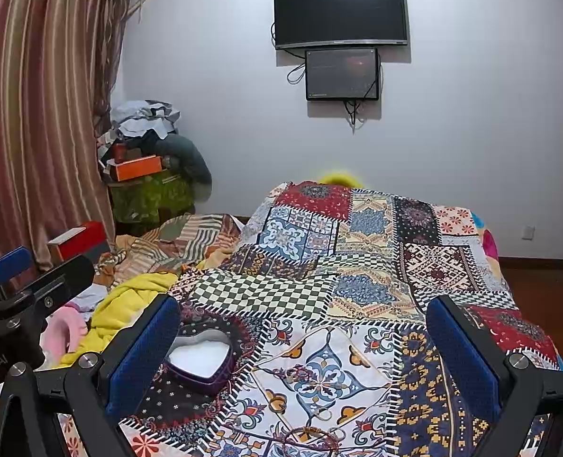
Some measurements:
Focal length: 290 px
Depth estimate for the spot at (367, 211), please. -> 0.899 m
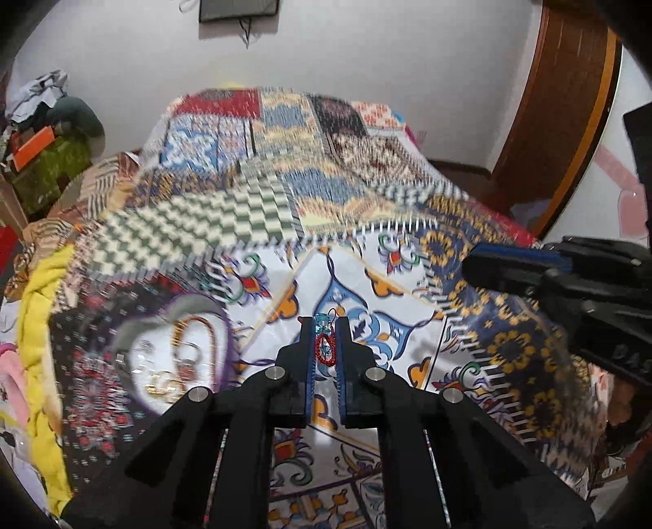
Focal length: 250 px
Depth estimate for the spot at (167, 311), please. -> 0.162 m
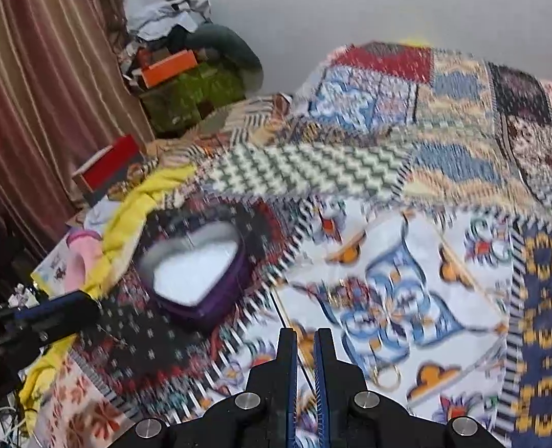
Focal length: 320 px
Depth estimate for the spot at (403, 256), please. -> 0.237 m
